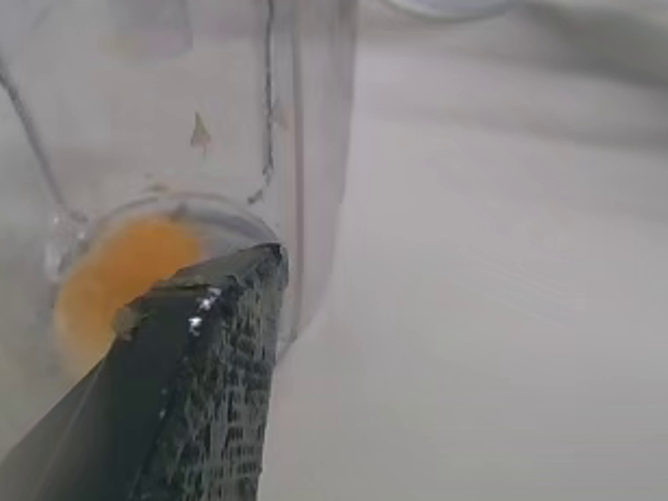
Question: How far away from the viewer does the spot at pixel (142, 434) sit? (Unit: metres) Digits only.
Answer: 0.064

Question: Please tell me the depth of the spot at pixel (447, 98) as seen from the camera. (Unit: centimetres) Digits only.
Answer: 38.2

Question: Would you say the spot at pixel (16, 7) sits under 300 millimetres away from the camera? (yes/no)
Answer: Yes

